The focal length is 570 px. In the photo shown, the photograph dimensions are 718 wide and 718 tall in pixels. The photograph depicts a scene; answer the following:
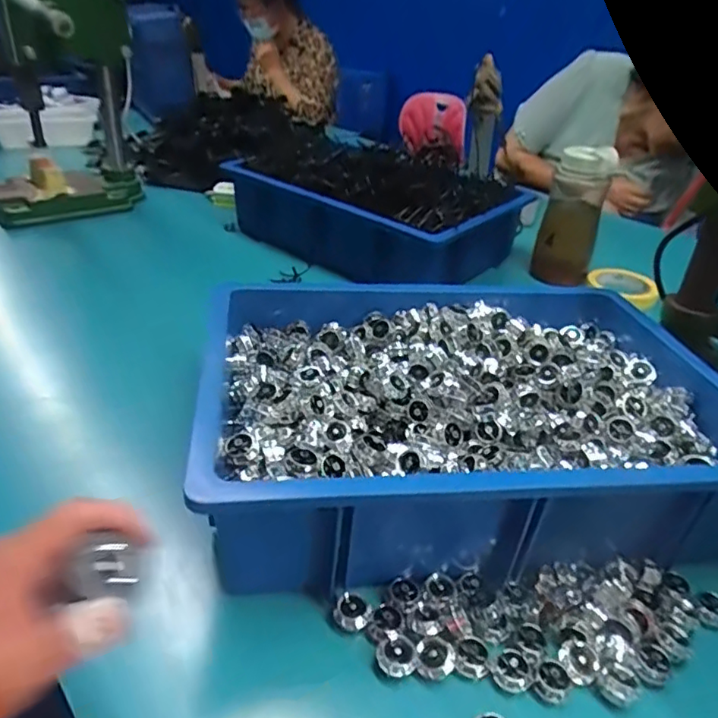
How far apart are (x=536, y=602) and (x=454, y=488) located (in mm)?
119

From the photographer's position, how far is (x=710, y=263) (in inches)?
23.82

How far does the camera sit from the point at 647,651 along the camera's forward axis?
1.242 ft

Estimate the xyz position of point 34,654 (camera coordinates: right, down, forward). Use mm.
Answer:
(-142, 130, 251)

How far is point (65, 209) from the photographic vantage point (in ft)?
4.04

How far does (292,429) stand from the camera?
1.635 ft

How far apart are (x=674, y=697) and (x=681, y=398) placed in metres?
0.26

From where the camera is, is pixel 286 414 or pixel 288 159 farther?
pixel 288 159

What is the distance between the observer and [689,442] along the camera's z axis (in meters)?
0.48

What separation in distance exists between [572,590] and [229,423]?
1.015ft

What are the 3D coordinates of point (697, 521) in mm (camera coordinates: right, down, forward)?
(247, 118, 418)

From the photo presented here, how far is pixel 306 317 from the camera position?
62.0cm

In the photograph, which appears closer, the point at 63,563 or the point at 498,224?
the point at 63,563

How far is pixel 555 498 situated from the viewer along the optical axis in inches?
14.57

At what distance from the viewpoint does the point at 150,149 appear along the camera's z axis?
152.4 cm

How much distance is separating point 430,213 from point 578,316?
0.957 ft

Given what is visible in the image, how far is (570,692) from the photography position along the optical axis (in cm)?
35.4

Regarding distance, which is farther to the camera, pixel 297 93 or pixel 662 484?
pixel 297 93

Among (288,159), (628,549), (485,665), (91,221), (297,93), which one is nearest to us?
(485,665)

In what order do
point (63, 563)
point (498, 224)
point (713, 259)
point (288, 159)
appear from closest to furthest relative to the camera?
1. point (63, 563)
2. point (713, 259)
3. point (498, 224)
4. point (288, 159)

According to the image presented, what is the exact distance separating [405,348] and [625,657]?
30.6cm

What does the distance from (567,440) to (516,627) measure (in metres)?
0.16

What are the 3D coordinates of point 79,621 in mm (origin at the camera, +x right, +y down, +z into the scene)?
(-124, 116, 254)
